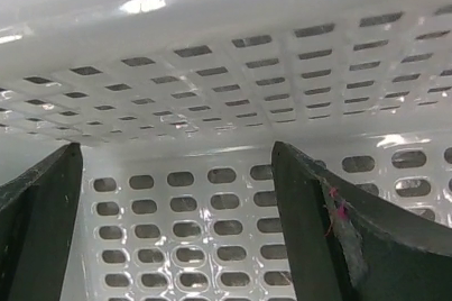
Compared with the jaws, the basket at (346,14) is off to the right.
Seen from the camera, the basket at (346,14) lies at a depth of 0.066 m.
